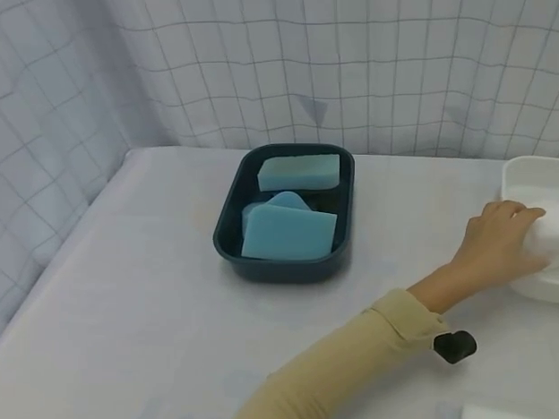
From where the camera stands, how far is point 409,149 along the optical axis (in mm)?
746

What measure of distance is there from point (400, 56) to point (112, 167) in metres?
0.488

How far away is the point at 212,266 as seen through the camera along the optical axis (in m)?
0.586

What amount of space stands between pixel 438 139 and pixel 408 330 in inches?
19.37

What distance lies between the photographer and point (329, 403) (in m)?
0.331

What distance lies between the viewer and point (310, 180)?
0.551 meters

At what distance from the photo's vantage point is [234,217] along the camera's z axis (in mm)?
552

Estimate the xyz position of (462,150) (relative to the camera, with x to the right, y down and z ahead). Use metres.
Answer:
(0.332, -0.119, 0.739)

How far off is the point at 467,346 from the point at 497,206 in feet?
0.560

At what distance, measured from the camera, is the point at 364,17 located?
588 mm

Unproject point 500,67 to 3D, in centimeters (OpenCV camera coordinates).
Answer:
(32.9, -23.8, 59.3)

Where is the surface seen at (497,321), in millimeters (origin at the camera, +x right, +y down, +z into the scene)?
(247, 144, 457)

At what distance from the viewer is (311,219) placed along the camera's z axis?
516mm

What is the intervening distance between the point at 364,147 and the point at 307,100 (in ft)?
0.454

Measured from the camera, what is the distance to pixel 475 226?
436 millimetres

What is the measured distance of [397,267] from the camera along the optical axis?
0.538m
